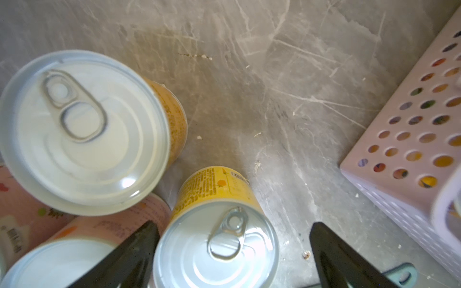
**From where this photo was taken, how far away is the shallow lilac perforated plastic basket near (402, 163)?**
114 millimetres

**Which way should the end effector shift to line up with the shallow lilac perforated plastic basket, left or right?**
Right

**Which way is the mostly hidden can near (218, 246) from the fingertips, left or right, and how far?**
8 millimetres left

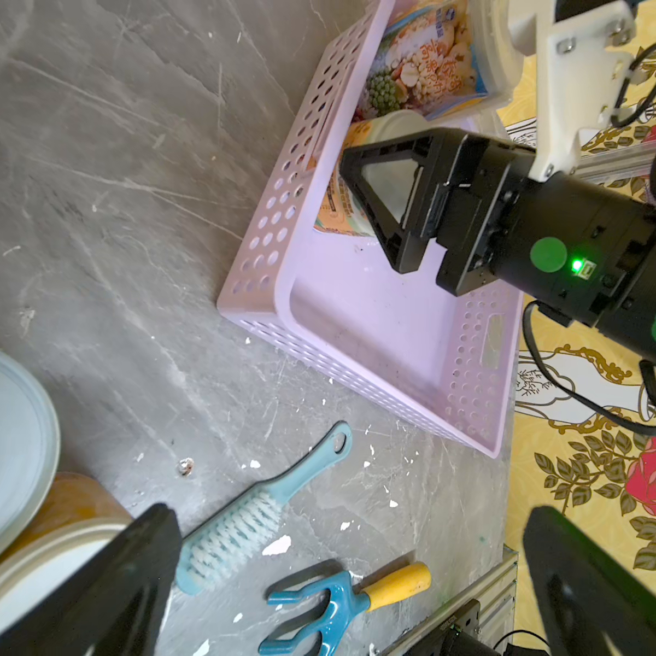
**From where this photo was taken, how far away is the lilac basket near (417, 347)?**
423 millimetres

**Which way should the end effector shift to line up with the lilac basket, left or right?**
Right

